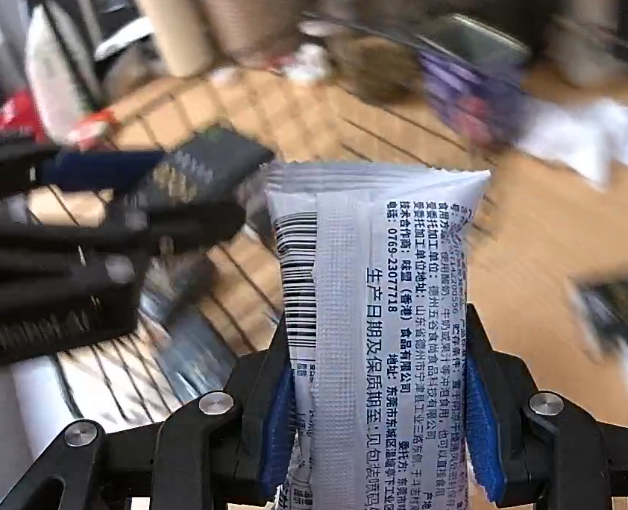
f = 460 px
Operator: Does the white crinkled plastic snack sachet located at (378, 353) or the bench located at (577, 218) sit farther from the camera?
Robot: The bench.
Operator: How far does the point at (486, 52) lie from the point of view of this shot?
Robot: 31.5 cm.
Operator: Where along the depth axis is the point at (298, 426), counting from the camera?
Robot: 9.5 cm.
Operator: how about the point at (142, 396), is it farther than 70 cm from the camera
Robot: No.
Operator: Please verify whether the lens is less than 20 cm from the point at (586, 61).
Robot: No.
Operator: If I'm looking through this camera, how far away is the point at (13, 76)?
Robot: 210.5 cm.
